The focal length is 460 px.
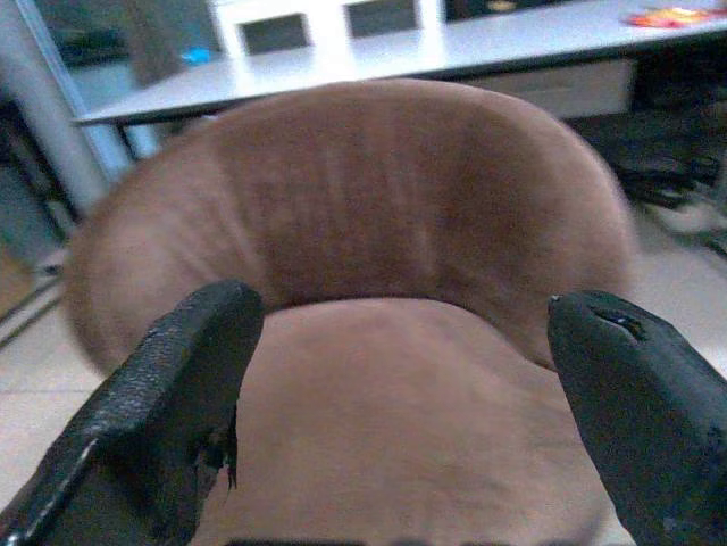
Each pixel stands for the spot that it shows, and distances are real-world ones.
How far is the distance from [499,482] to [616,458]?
527 mm

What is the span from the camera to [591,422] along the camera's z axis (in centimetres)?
8.5

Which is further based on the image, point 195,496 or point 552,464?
point 552,464

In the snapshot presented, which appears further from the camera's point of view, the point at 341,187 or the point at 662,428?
the point at 341,187

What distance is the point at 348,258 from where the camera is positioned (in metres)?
0.863

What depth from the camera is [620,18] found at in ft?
3.236

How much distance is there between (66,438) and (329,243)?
80.0 cm

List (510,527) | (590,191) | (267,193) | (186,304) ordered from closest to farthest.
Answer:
(186,304) < (510,527) < (590,191) < (267,193)

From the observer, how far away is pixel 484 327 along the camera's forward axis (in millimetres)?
783

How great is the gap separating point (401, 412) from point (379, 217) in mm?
349

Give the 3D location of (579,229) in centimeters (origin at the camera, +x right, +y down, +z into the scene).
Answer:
(27.2, -5.7, 60.1)

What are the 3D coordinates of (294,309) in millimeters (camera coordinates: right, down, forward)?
(-147, 73, 907)

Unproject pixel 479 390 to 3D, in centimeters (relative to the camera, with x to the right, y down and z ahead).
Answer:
(15.4, 16.6, 65.3)

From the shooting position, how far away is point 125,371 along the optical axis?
0.065 m

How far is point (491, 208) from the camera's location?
70.8 cm

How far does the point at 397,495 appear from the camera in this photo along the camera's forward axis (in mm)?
544

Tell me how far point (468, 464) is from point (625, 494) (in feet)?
1.743

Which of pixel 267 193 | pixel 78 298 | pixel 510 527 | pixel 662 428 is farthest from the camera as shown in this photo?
pixel 267 193

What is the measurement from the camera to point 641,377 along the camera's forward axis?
0.231ft

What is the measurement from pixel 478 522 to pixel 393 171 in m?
0.547

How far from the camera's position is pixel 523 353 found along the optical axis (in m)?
0.715

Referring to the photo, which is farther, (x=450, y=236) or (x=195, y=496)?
(x=450, y=236)

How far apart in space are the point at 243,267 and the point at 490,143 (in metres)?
0.484
